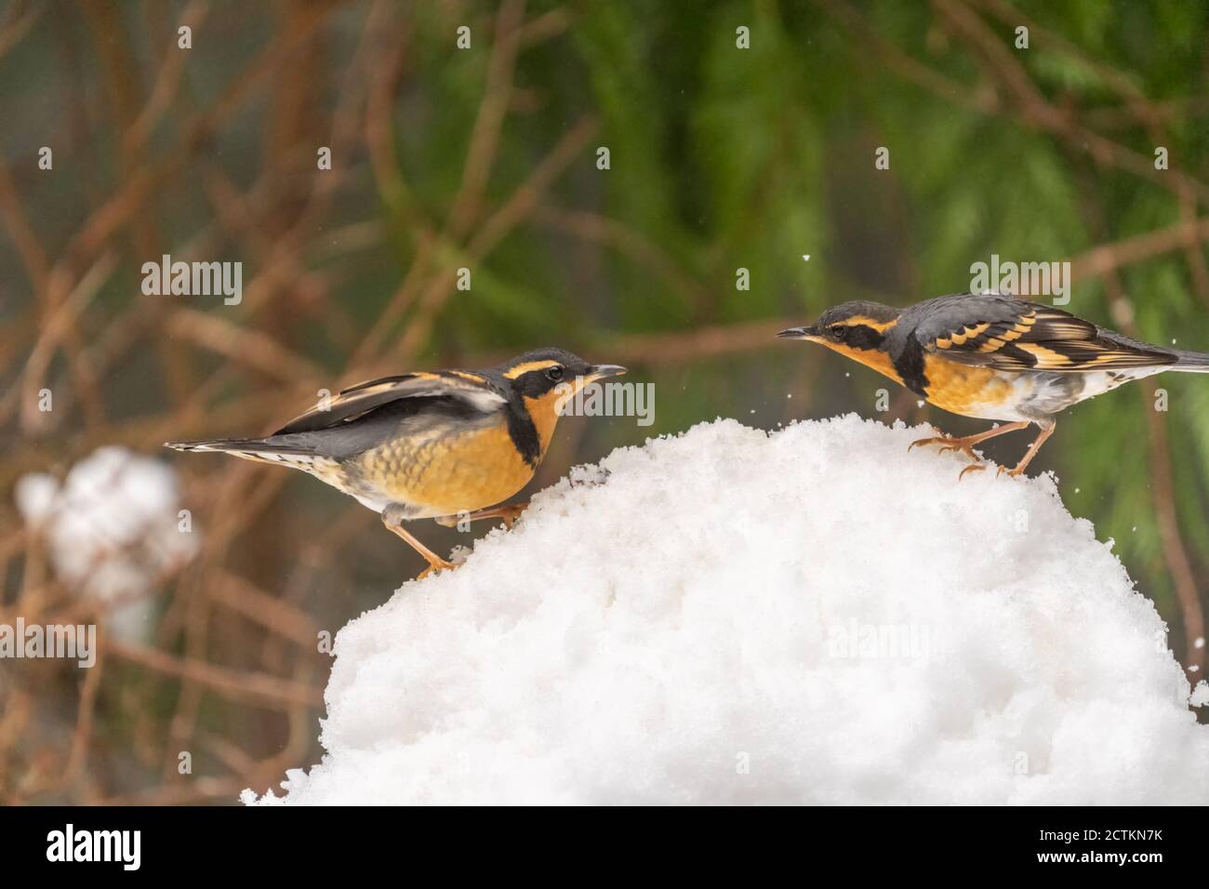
From the look of it, the varied thrush located at (431, 439) is 3.1 feet from the camera.
From the look of it, the point at (1094, 219) is 4.4 feet from the camera.
From the look of it, the point at (708, 161) is 4.6 feet from the camera.
From the look of it, the point at (791, 392) is 4.5 feet from the camera.
From the look of it, the point at (919, 464) is 3.1 feet from the camera.
The 3D distance between the point at (708, 161) and the varied thrush located at (431, 439) comes to 1.7 feet.
A string stretched from the point at (919, 464) to the point at (791, 392) would measure 1.5 feet.
